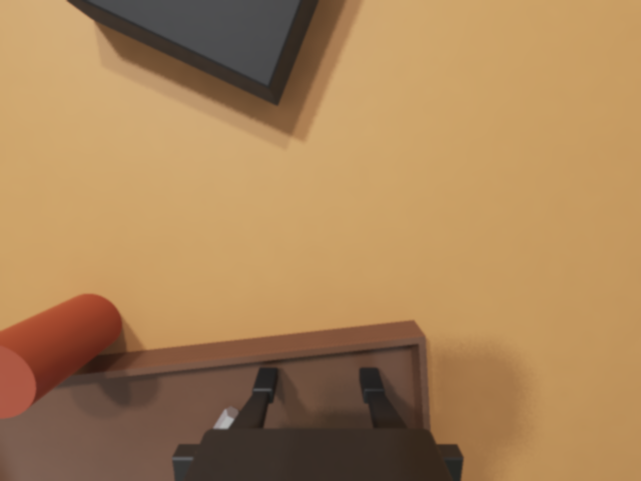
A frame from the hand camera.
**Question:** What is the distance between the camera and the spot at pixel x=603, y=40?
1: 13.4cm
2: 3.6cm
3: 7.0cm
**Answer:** 1

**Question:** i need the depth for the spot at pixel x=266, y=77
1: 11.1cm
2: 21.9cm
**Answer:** 1

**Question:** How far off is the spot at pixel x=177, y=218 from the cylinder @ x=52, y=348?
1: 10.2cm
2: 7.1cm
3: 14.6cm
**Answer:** 2

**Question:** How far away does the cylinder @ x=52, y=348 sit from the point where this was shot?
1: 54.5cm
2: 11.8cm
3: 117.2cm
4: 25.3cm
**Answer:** 2

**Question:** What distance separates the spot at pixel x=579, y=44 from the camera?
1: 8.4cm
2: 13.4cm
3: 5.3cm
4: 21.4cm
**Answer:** 2

